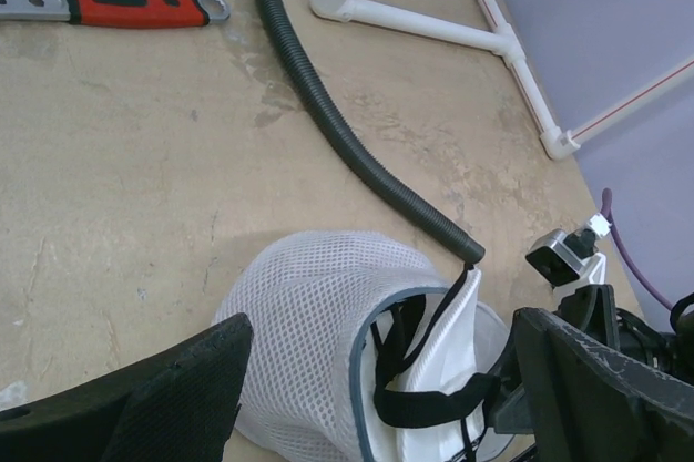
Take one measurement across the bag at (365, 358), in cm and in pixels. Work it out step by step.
Real size ≈ 19.3 cm
Opposite edges: (218, 310), (488, 398)
Size in the image = √((488 - 218)² + (398 - 310)²) = 284 px
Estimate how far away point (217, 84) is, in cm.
41.4
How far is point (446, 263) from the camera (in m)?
0.51
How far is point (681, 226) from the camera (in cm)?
73.9
